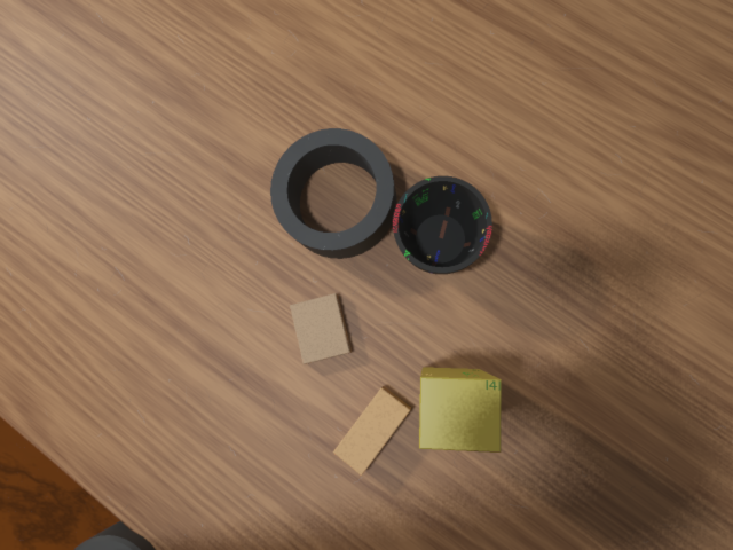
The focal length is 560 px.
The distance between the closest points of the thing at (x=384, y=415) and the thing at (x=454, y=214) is 0.105 meters.
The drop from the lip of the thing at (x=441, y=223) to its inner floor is 0.063 meters.
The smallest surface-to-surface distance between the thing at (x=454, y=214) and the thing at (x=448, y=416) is 0.075 meters.
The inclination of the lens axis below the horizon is 81 deg.
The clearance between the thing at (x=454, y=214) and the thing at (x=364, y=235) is 0.008 meters.
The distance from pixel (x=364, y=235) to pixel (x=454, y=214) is 0.088 meters.
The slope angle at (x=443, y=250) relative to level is 0 deg.
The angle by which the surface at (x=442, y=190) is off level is 83 deg.
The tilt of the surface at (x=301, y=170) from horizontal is 90 deg.
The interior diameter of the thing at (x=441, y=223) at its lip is 0.068 meters.
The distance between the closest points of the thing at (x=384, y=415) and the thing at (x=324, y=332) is 0.040 meters.
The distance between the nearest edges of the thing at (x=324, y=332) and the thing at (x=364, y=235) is 0.033 meters.
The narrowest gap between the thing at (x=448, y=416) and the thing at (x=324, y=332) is 0.064 meters.
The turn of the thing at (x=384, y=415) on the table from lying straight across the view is 53 deg.
